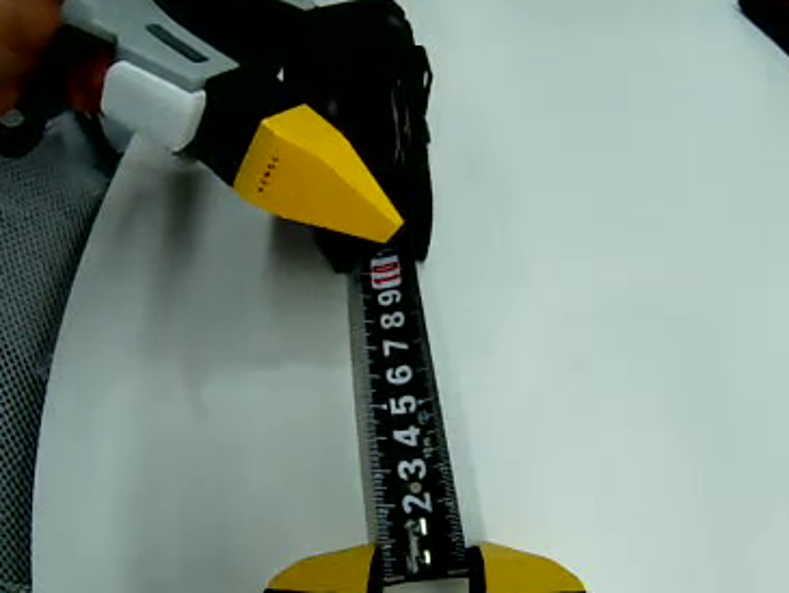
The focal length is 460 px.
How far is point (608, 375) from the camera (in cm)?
15.5
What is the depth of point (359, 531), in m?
0.133
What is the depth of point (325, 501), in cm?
13.9
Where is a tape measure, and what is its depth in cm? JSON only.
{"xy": [409, 483], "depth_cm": 11.3}
